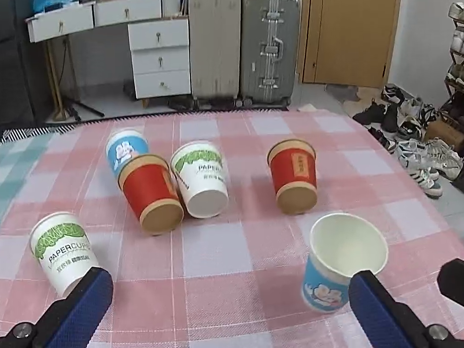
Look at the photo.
1. Splitting the picture with one vertical line so the green-print cup seen at column 197, row 162 and the red cup seen at column 292, row 157 land on different sides, which side gets the red cup seen at column 292, row 157: right or left?
(A) right (B) left
A
2. If the green-print cup seen at column 197, row 162 tows the blue cup seen at column 346, row 245 behind it, which way is the pair heading in the image, left or right?
(A) left (B) right
A
3. If this image loads line by line from the top down, which of the red cup seen at column 292, row 157 or the blue cup seen at column 346, row 245 appears on screen first?
(A) the blue cup (B) the red cup
B
